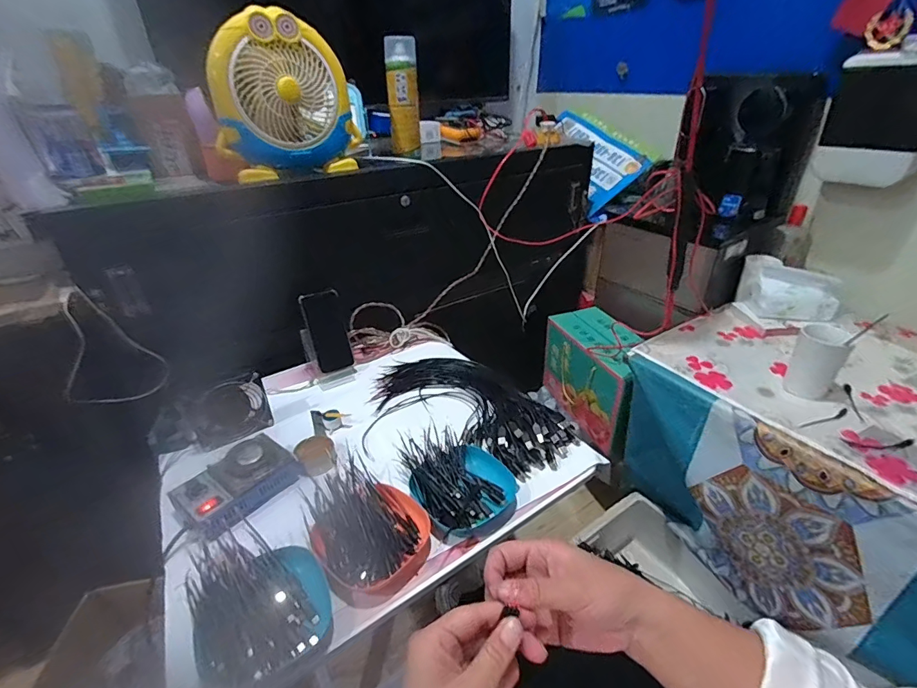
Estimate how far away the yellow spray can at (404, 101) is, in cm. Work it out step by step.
Endpoints: (399, 35), (405, 154)
True span ≈ 25.9 cm
Apparent span = √((405 - 399)² + (154 - 35)²) = 119 px
Focal length ≈ 440 px
Depth = focal length × true span / apparent span = 440 × 25.9 / 119 = 95.8 cm
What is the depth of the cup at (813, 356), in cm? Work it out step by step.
Endpoints: (832, 323), (805, 399)
True span ≈ 14.8 cm
Apparent span = √((832 - 805)² + (399 - 323)²) = 81 px
Depth = focal length × true span / apparent span = 440 × 14.8 / 81 = 80.4 cm
